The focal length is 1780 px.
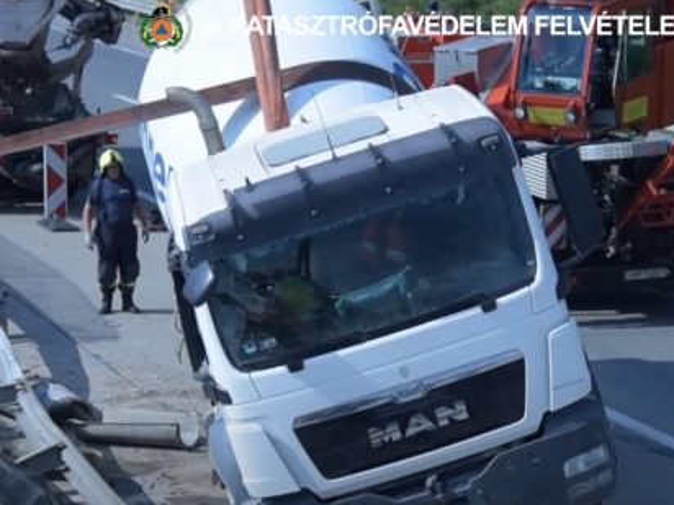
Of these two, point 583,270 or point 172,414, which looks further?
point 583,270

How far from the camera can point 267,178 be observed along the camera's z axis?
30.4 ft

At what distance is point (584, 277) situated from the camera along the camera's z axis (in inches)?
660

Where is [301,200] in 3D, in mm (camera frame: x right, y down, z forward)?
(-178, -266, 9061)

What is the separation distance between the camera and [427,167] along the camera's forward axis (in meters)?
9.14

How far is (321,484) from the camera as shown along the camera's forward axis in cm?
889

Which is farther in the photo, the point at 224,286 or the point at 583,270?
the point at 583,270

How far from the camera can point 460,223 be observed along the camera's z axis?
930 centimetres

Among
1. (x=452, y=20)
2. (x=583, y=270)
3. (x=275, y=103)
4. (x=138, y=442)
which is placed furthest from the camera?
(x=452, y=20)

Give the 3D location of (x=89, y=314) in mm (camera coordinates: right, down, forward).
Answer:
(-2396, 602, 17296)

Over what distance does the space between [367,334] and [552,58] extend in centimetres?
1033

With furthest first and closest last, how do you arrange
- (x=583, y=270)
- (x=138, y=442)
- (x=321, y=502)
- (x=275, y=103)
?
1. (x=583, y=270)
2. (x=138, y=442)
3. (x=275, y=103)
4. (x=321, y=502)

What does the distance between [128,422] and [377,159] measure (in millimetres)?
4297

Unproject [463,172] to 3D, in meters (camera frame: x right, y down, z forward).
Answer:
(0.66, -0.41, 9.20)

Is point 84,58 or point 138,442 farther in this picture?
point 84,58

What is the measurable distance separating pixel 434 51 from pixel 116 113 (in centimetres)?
1110

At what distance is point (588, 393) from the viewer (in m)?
9.25

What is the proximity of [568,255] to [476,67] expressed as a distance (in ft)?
14.7

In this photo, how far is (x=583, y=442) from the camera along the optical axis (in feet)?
29.7

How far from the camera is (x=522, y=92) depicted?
18938 mm

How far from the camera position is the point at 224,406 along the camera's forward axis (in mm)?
9045

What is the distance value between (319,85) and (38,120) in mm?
12765

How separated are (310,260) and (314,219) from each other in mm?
233
